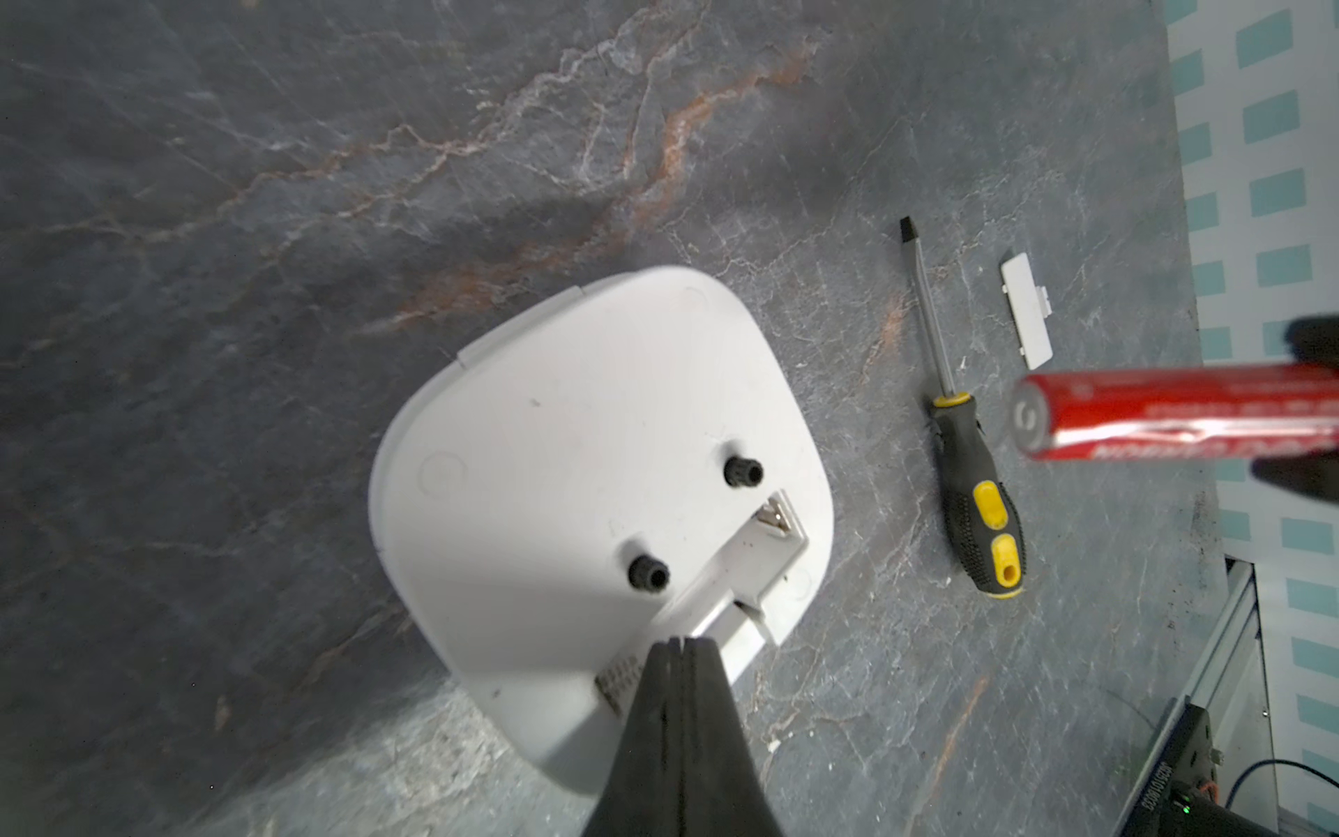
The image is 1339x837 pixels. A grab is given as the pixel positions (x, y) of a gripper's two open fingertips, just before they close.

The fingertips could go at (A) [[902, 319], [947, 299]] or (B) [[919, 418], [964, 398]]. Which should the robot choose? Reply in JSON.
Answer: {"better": "B", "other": "off_balance"}

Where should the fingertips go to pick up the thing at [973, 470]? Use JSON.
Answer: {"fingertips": [[914, 459], [965, 365]]}

